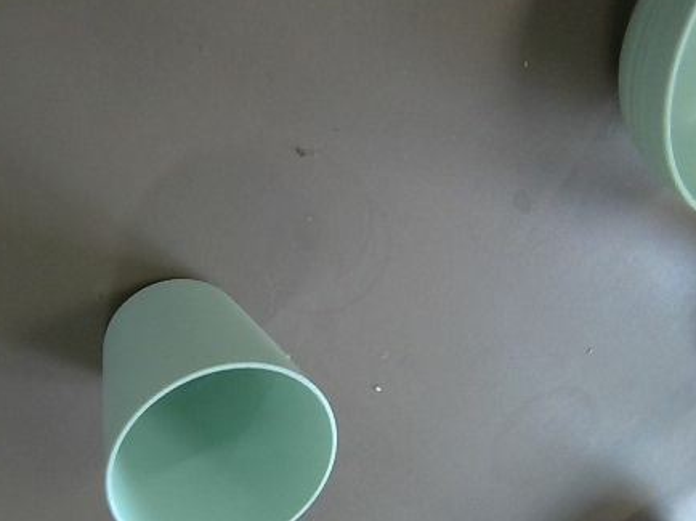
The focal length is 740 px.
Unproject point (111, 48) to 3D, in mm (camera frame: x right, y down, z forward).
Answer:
(-79, -70, 244)

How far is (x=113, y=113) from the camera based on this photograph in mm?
253

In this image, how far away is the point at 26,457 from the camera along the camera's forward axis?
0.29 m

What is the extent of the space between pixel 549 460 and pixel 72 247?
30.0cm

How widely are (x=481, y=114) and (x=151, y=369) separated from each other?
0.17 meters

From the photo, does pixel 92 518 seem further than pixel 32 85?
Yes

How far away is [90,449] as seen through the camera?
0.30 m

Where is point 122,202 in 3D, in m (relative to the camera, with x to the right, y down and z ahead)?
(-0.082, -0.021, 0.267)

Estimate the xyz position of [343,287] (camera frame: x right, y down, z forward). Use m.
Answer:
(-0.002, 0.012, 0.323)

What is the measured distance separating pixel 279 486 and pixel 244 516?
0.054 feet

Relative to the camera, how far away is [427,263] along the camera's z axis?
337mm

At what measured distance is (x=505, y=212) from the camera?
0.34 m

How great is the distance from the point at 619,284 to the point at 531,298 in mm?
54

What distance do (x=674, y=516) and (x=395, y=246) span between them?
0.33 m

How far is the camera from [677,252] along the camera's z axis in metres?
0.40

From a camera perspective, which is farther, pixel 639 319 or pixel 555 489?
pixel 555 489

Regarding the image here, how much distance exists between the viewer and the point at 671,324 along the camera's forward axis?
16.71 inches

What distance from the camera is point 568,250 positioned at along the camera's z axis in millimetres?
369

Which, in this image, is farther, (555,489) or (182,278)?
(555,489)

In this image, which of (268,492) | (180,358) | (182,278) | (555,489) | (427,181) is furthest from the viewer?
(555,489)

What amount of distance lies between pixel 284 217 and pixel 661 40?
15.3cm

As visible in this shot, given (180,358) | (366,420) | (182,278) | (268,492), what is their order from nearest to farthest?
(180,358), (268,492), (182,278), (366,420)

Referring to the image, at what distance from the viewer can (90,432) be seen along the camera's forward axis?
301mm
